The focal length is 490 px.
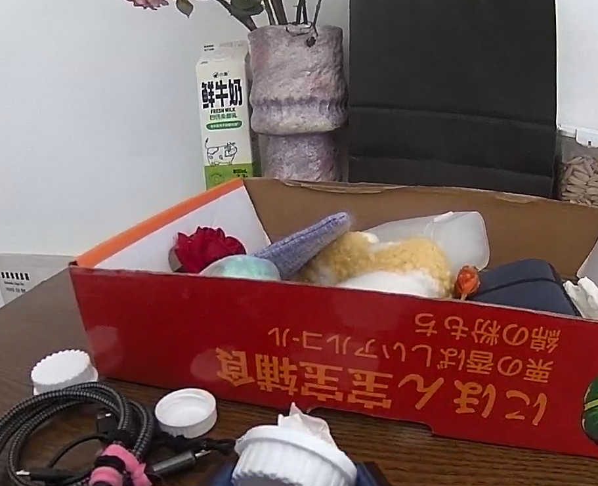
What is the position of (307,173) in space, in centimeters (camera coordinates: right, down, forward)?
(1.1, -9.6, 66.3)

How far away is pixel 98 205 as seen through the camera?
0.954 m

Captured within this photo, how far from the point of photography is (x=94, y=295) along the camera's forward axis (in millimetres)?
241

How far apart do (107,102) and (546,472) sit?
0.921 m

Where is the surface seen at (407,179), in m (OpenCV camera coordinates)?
(0.135, -0.083, 0.601)

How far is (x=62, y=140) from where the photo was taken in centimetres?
93.8

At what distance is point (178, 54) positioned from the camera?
790 mm

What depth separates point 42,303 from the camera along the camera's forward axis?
0.393 meters

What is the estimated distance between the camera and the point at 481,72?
532 mm

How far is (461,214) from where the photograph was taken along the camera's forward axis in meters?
0.344

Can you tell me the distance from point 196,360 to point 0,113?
1.068 metres

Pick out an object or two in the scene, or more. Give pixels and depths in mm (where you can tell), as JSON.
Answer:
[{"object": "small white lid", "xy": [186, 412], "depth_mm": 218}, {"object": "coiled braided cable", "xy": [65, 448]}, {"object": "white ribbed cap", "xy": [295, 478], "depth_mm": 115}, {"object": "red cardboard box", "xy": [426, 383], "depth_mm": 196}, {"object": "crumpled white tissue", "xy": [306, 425]}, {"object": "larger white ribbed lid", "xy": [65, 373], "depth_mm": 245}]

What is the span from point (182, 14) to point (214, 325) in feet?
2.349

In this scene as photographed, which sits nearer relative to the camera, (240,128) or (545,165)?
(545,165)

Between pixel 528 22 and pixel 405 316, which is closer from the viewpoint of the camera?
pixel 405 316

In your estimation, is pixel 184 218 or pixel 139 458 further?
pixel 184 218

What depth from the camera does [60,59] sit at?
0.877 m

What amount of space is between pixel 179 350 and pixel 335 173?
48.6 centimetres
